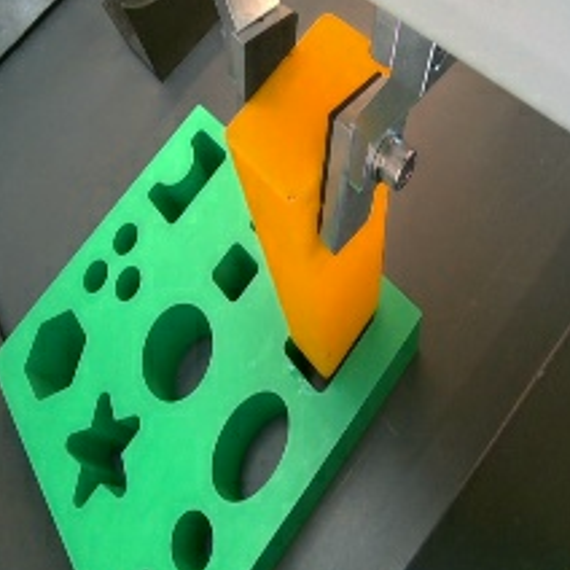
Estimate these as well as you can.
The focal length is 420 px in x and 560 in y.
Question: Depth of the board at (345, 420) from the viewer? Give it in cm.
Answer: 24.7

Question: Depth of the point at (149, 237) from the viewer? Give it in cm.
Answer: 32.5

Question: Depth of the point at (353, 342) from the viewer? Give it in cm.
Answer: 25.4

